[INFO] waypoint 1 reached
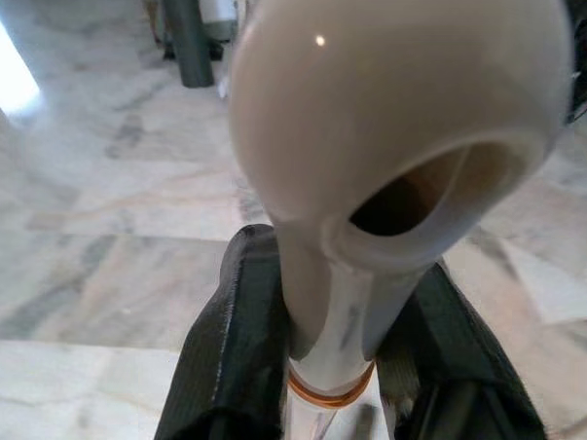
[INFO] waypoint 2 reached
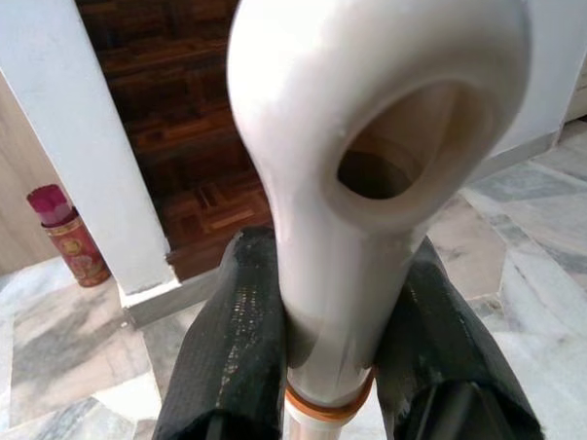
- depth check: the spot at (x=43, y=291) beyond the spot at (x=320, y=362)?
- yes
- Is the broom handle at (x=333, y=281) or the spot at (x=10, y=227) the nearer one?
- the broom handle at (x=333, y=281)
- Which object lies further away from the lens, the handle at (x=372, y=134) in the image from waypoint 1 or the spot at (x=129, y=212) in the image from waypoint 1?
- the spot at (x=129, y=212) in the image from waypoint 1
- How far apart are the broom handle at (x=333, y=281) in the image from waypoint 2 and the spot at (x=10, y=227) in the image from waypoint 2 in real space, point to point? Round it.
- 55 inches
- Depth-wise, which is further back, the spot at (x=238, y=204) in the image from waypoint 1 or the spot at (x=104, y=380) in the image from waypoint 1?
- the spot at (x=238, y=204) in the image from waypoint 1
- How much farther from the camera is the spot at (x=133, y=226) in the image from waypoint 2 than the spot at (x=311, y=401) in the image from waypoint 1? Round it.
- 30 inches
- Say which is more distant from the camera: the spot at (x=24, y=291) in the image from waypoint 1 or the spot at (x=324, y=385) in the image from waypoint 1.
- the spot at (x=24, y=291) in the image from waypoint 1
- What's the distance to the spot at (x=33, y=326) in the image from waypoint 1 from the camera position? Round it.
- 34 inches
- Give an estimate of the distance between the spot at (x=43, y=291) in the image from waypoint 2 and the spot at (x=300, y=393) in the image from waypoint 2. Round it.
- 52 inches
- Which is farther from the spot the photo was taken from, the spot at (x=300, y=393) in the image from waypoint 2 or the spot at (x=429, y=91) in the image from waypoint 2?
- the spot at (x=300, y=393) in the image from waypoint 2
